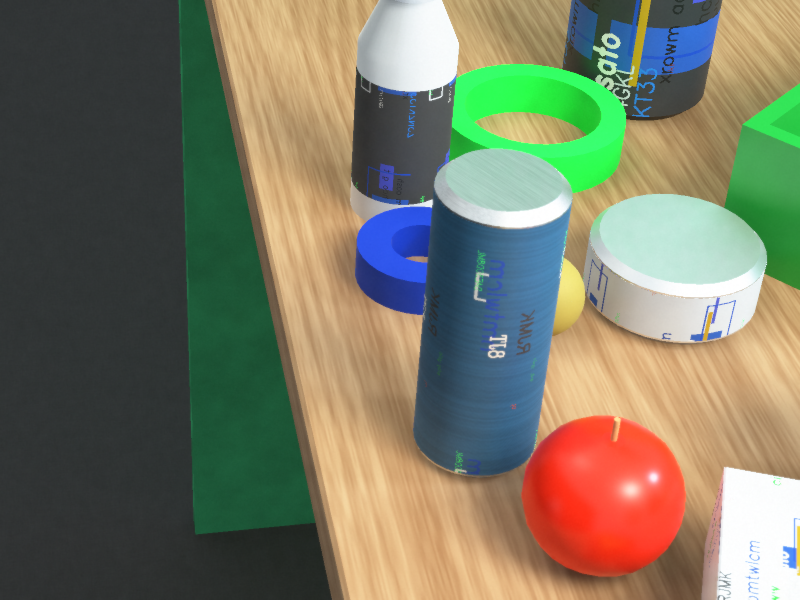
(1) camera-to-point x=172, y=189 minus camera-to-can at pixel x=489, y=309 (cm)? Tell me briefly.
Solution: Roughly 136.8 centimetres.
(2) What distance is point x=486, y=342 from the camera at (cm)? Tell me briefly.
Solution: It's 60.4 centimetres away.
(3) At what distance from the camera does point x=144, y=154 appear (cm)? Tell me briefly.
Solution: About 202.6 centimetres from the camera.
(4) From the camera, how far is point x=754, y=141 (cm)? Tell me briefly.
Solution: Approximately 75.4 centimetres.
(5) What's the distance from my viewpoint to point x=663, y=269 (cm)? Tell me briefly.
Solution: About 72.2 centimetres from the camera.
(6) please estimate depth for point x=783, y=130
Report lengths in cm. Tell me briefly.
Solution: Approximately 75.2 centimetres.
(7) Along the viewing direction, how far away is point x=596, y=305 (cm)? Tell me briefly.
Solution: Point x=596, y=305 sits about 74.5 centimetres away.
